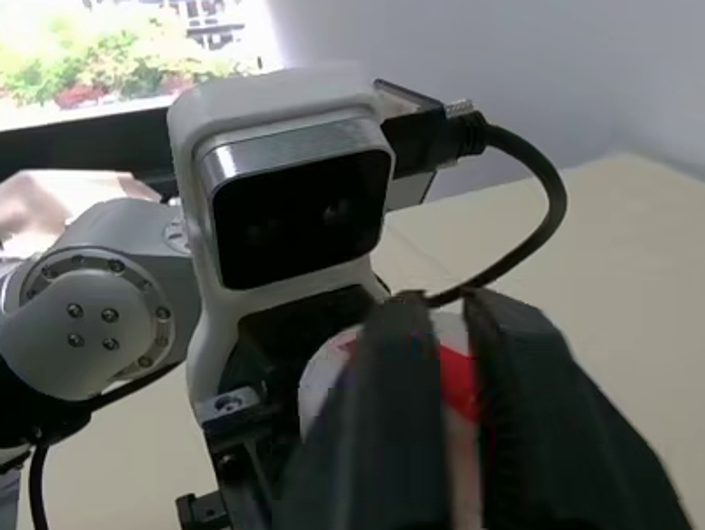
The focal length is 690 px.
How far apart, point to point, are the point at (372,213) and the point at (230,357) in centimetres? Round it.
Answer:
Approx. 6 centimetres.
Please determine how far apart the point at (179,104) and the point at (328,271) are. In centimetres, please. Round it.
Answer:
Approx. 6 centimetres.
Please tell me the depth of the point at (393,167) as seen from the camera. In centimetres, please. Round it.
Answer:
Approx. 17 centimetres.
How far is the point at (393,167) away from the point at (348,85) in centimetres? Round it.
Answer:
Approx. 2 centimetres.
